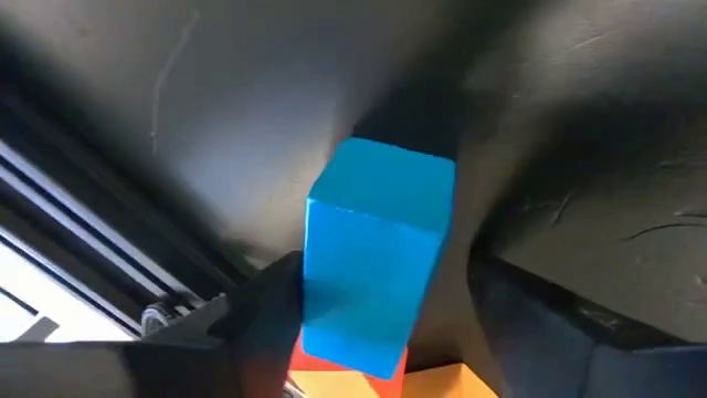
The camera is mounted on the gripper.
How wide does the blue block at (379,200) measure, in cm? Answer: 2.7 cm
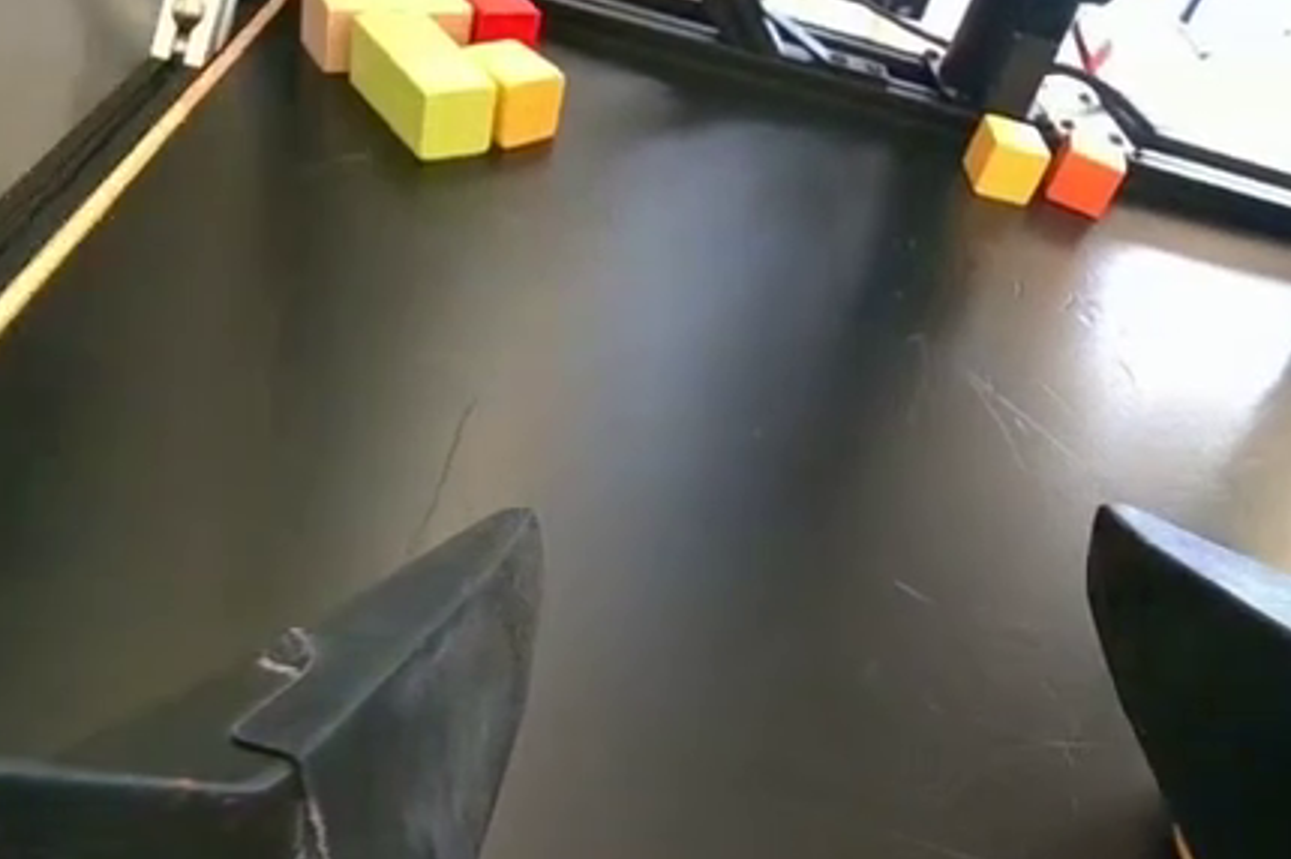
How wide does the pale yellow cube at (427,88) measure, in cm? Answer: 4.0 cm
